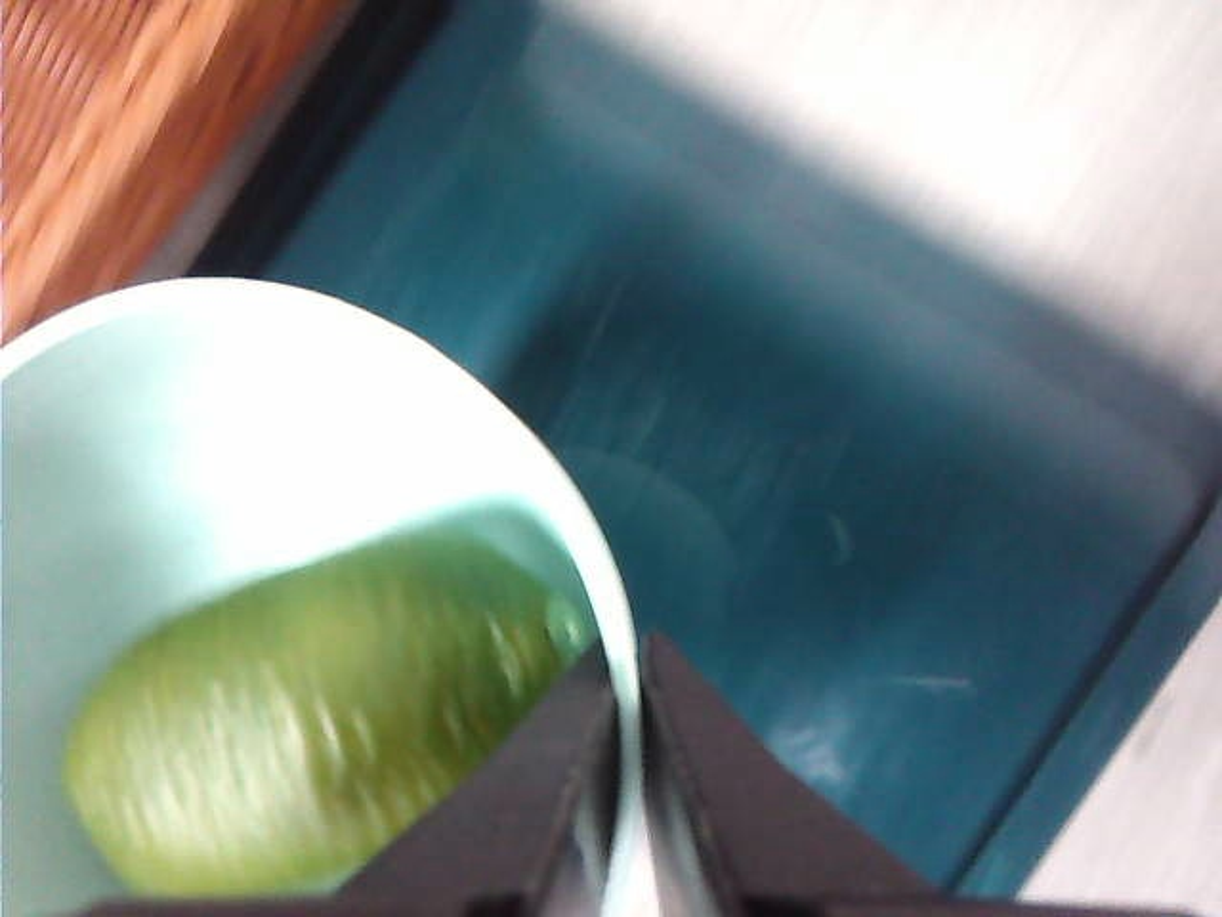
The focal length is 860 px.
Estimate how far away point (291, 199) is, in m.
0.246
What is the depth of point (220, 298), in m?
0.113
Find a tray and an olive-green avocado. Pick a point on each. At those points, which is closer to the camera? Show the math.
Tray: pixel (860, 537), depth: about 21.4 cm
Olive-green avocado: pixel (327, 717), depth: about 11.5 cm
Comparison: 11.5 < 21.4
Answer: olive-green avocado
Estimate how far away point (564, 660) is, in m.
0.127
